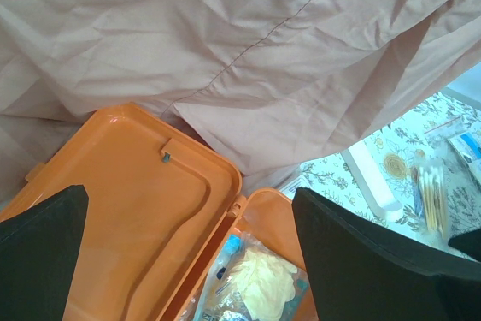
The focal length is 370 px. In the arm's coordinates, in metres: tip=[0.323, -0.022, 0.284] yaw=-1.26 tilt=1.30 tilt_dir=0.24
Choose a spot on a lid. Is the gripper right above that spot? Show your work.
Lid: pixel (161, 183)
Spot straight below the gripper: (139, 255)
Gap right in the image ≈ 0.016 m
Gap up in the image ≈ 0.067 m
Image right, in the arm's axes = (cos(yaw), sin(yaw)) = (cos(-1.26), sin(-1.26)) = (0.306, -0.952)
Image up, in the arm's axes = (-sin(yaw), cos(yaw)) = (0.952, 0.306)
Move = gap right × image right + gap up × image up = 0.016 × (0.306, -0.952) + 0.067 × (0.952, 0.306) = (0.069, 0.005) m
Target = tip + move = (0.323, -0.022) + (0.069, 0.005) = (0.392, -0.017) m
Distance to move = √(0.069² + 0.005²) = 0.069 m
Lined up (within 0.02 m)? 0.069 ≥ 0.02, so no
